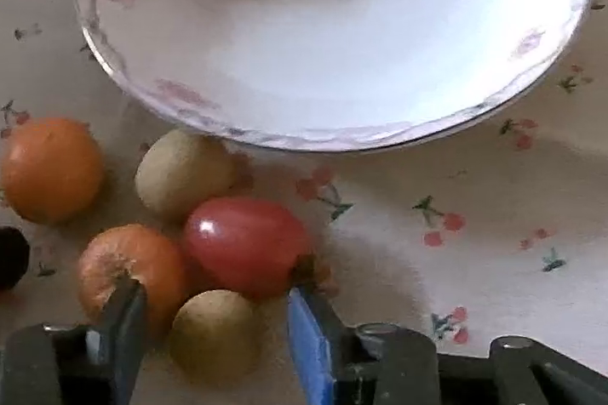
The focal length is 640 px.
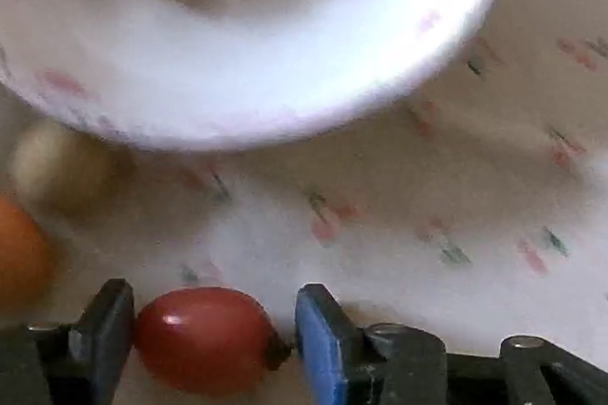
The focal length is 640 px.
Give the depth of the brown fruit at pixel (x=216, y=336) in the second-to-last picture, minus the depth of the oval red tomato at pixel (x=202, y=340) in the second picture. 3.0 centimeters.
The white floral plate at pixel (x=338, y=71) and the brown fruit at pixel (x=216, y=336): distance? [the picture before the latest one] 10.1 centimeters.
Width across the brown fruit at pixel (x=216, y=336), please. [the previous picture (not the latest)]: 2.6 centimeters.
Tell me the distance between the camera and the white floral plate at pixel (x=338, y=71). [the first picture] 21.2 centimeters.
